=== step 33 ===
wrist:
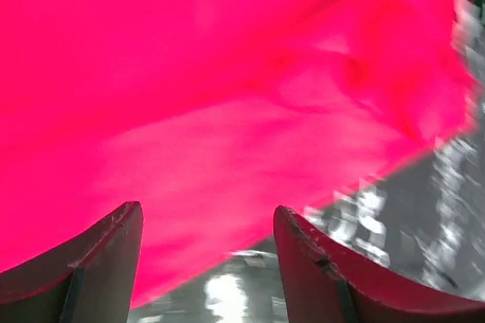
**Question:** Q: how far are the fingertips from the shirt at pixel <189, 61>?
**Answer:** The gap between the jaw tips and the shirt at pixel <189, 61> is about 12.0 centimeters.

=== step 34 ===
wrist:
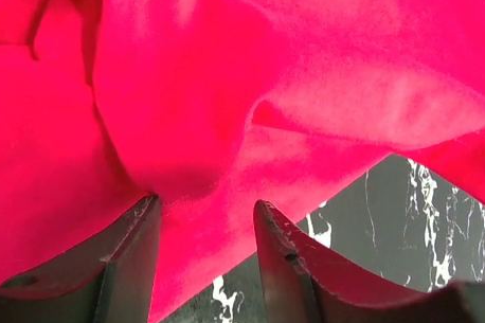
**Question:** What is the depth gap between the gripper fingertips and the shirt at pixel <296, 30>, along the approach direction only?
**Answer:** In the pointing direction, the distance still to close between the jaws and the shirt at pixel <296, 30> is 5.1 centimeters.

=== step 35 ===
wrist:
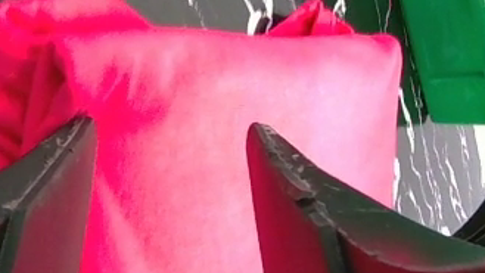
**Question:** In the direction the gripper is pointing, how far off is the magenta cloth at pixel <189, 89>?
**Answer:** Depth-wise, along the approach, the magenta cloth at pixel <189, 89> lies in front of the fingers by 2.3 centimeters.

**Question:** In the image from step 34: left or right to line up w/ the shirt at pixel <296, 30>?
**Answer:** To line up with the shirt at pixel <296, 30>, the gripper must shift right.

